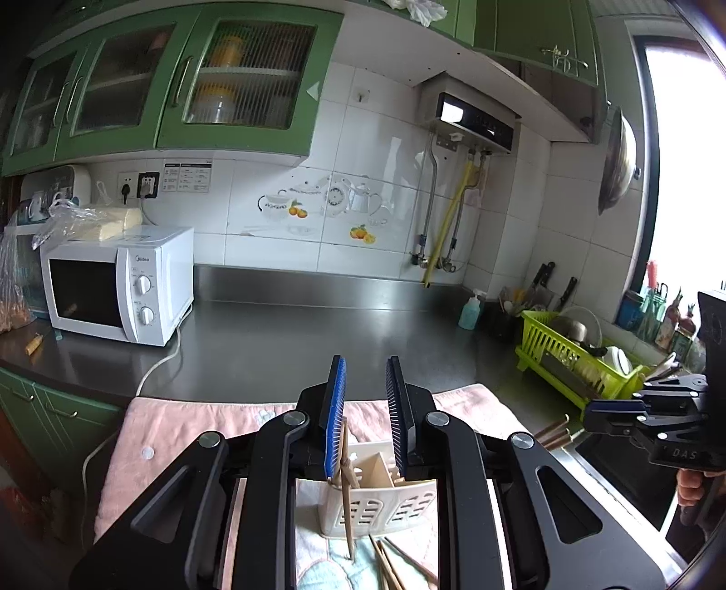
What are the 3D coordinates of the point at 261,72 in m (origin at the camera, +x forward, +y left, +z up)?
(0.461, 0.241, 0.507)

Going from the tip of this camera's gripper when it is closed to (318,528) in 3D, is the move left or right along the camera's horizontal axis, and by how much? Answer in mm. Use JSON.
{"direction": "left", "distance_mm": 61}

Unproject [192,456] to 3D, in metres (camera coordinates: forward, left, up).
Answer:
(0.056, 0.048, -0.045)

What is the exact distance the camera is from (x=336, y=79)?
74.5cm

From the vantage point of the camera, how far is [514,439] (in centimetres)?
6.6

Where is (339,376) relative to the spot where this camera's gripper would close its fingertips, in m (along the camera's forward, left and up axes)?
(-0.023, 0.010, 0.002)

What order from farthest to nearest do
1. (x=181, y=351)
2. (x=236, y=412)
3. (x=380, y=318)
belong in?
(x=380, y=318) → (x=181, y=351) → (x=236, y=412)

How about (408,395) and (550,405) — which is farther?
(550,405)

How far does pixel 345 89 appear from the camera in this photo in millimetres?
770

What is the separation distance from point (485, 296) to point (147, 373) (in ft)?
3.71

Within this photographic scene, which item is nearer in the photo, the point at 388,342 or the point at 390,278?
the point at 388,342

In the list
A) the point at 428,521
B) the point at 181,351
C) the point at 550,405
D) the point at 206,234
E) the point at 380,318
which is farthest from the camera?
the point at 380,318

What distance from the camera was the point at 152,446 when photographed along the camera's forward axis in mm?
290

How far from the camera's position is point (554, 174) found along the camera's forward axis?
932 mm

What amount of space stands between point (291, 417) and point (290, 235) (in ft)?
2.92

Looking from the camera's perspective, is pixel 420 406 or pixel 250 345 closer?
pixel 420 406

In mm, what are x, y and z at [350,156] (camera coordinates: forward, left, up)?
(872, 53, 464)

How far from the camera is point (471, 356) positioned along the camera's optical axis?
0.84 meters

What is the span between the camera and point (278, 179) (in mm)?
827

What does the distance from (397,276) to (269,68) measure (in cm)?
85.3

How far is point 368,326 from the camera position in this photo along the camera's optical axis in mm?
927

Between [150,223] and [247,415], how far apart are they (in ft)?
2.41

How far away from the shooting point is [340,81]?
2.473 ft

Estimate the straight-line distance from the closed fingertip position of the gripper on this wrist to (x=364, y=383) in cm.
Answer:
51.5

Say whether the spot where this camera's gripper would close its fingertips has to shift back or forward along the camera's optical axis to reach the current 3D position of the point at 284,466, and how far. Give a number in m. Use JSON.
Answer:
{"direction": "back", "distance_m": 0.071}

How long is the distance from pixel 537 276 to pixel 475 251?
0.30 meters

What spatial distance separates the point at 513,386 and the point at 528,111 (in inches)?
36.73
